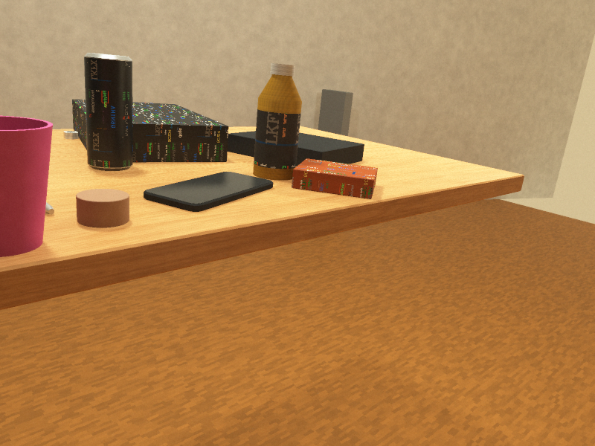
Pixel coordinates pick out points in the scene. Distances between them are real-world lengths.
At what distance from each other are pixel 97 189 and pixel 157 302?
186.7 cm

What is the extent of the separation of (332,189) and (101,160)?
279 millimetres

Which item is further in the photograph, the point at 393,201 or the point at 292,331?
the point at 292,331

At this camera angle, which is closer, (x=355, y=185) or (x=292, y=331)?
(x=355, y=185)

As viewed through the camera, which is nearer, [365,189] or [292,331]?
[365,189]

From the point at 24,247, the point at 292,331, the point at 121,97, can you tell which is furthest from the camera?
the point at 292,331

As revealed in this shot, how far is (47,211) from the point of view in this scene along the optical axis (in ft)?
1.398

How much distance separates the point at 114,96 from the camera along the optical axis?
57.6 centimetres

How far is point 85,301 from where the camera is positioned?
216.0 centimetres

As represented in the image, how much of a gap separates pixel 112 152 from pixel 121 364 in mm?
1357

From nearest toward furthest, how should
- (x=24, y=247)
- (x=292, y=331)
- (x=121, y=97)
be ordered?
(x=24, y=247), (x=121, y=97), (x=292, y=331)

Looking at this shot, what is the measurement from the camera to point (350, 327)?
216.2cm

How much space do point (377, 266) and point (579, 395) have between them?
1.252 metres

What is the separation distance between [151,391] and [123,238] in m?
1.391

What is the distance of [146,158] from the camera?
66.9cm

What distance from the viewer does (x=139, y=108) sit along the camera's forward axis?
2.686 ft

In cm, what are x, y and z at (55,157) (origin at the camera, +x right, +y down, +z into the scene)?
(-31.3, -8.4, 64.4)

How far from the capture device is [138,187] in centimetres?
54.3

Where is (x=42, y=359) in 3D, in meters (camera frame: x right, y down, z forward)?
(-0.890, 0.477, 1.738)

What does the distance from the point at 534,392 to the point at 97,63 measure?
186.0cm

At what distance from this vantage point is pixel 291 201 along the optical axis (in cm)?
54.7

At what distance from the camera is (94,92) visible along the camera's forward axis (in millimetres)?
572

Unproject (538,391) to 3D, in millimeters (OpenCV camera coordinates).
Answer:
(891, 622, 1838)
